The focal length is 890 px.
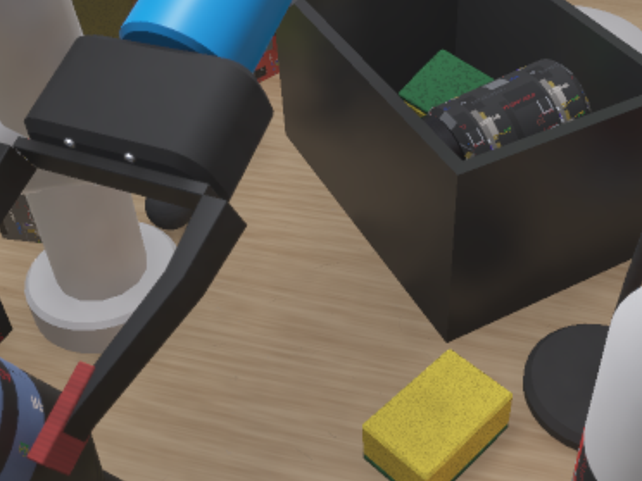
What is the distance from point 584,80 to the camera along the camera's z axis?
28.30 inches

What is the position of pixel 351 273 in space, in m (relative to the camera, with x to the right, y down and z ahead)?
(0.026, 0.027, 0.746)

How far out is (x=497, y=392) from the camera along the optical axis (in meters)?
0.605

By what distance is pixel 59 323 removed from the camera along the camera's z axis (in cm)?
68.2

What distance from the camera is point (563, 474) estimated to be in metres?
0.602

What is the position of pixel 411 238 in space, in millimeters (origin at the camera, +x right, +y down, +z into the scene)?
(70, -2, 678)

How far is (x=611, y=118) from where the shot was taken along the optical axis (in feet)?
1.983

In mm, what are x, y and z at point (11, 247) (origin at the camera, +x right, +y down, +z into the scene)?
(-263, 5, 790)

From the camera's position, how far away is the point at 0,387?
34.4 cm

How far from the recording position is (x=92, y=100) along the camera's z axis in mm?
404

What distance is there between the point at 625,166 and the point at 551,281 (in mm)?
112

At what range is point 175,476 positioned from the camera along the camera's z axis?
62.2 centimetres

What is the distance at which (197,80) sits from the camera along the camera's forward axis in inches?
15.37
